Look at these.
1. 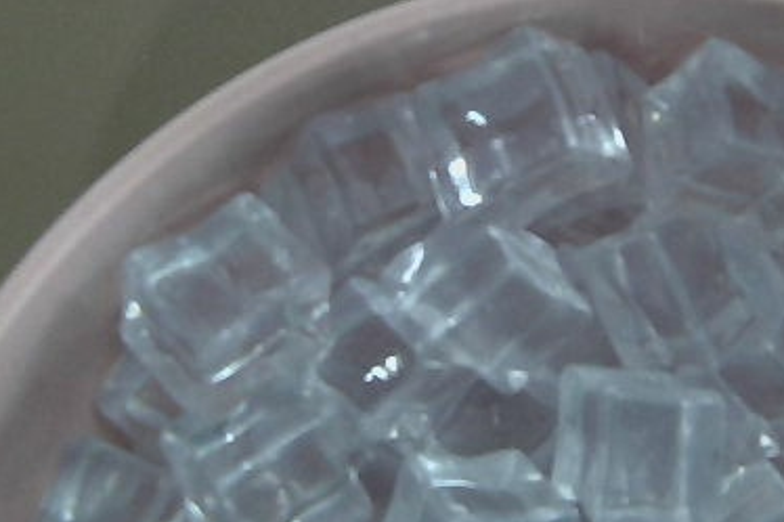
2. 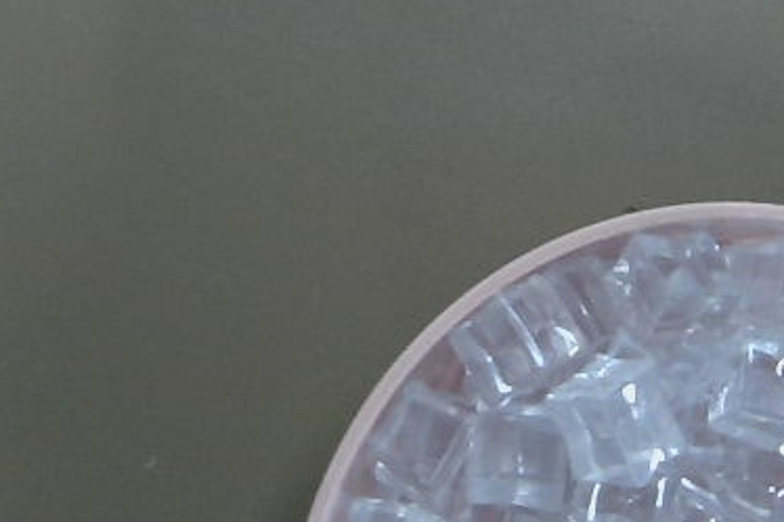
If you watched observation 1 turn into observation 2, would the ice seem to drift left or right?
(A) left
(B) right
B
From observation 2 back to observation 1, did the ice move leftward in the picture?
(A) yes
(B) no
A
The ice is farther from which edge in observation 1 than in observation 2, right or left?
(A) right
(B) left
A
